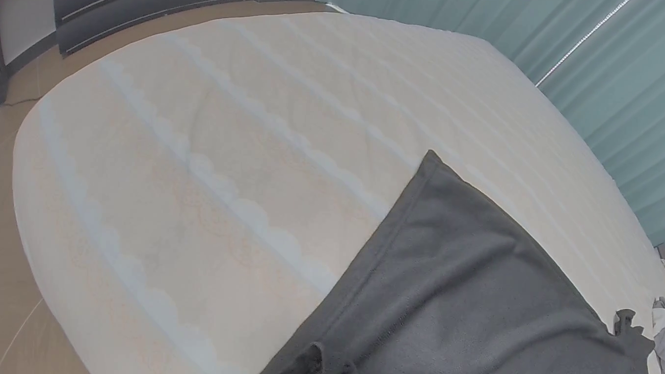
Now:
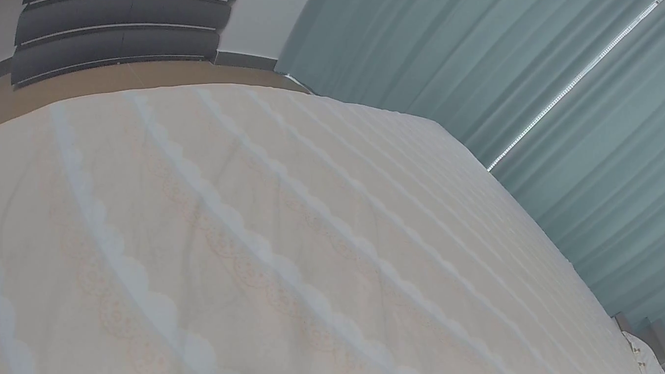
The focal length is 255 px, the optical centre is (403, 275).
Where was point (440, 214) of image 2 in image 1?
[490, 105]
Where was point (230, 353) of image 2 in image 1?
[386, 133]
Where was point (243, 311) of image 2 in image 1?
[388, 121]
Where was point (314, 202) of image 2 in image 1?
[409, 84]
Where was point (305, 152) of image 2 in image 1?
[394, 57]
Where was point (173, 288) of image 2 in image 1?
[352, 106]
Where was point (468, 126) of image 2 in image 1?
[517, 45]
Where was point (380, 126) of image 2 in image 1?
[438, 42]
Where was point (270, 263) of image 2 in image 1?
[395, 106]
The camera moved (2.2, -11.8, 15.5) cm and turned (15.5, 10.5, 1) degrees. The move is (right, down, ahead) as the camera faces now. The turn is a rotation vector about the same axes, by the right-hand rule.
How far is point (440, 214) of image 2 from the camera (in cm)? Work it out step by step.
Same point in image 1: (490, 105)
Lens distortion: too large to triangulate
Depth by eye ≈ 38.5 cm
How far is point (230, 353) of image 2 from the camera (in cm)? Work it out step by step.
Same point in image 1: (386, 133)
Lens distortion: too large to triangulate
Depth by eye ≈ 11.3 cm
